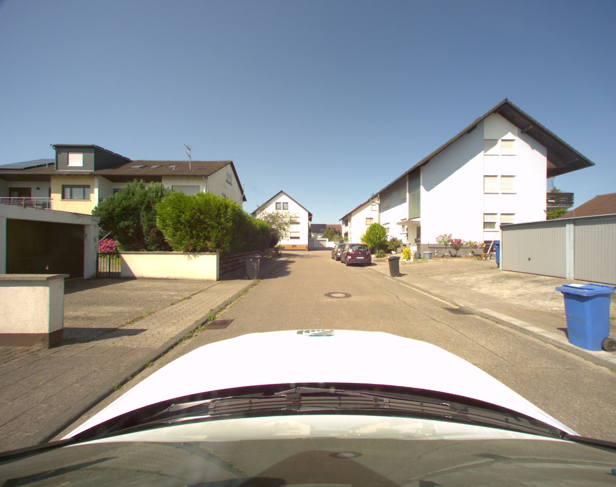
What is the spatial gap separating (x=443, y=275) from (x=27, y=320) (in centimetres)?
1247

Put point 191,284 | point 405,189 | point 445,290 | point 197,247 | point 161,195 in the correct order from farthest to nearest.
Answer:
point 405,189
point 161,195
point 197,247
point 191,284
point 445,290

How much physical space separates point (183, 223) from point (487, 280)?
39.1 feet

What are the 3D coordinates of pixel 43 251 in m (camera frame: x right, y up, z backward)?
(-9.00, -0.31, -7.71)

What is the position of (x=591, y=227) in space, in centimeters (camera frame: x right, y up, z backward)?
(882, 46, -727)

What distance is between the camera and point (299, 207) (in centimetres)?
4435

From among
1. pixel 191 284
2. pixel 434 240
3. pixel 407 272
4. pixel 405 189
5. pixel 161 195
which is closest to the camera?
pixel 191 284

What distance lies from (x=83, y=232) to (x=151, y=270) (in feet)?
9.73

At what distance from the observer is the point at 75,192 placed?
22.1 metres

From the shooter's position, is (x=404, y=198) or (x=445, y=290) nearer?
(x=445, y=290)

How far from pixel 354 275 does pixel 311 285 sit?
3452 mm

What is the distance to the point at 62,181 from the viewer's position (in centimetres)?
2024

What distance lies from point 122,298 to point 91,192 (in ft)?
83.5

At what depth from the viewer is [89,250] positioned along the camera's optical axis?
30.1 ft

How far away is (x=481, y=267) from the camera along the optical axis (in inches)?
459

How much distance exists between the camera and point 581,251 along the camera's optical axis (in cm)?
755

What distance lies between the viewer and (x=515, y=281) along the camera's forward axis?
8174mm

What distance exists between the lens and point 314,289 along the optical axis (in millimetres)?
7577

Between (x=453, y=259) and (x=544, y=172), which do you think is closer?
(x=453, y=259)

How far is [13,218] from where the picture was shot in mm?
6761

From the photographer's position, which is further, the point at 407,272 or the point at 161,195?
the point at 407,272

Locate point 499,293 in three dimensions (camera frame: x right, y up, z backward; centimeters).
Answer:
(574, -156, -707)

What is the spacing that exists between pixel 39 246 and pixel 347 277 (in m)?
11.1
